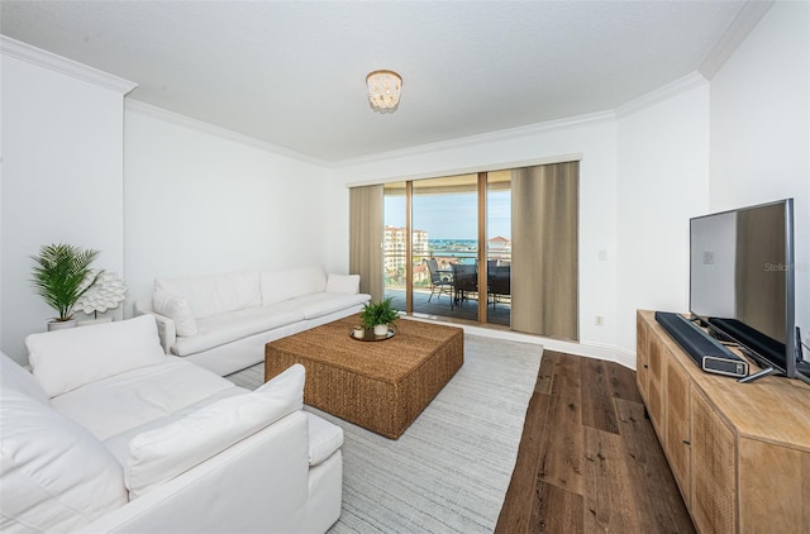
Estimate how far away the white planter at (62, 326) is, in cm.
225.6
